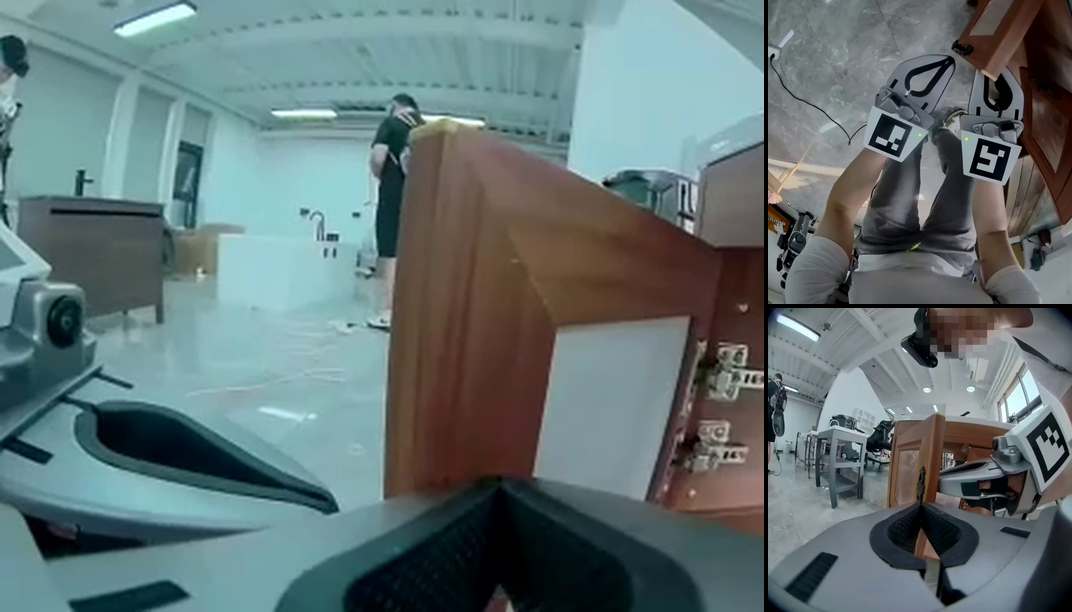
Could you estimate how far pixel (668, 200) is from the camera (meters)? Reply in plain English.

The camera is 1.79m from pixel (668, 200).

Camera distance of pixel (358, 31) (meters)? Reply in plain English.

Maybe 3.31m.

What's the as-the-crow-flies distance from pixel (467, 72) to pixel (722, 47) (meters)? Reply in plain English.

It's about 3.18m.

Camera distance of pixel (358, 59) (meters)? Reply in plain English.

4.24m from the camera.

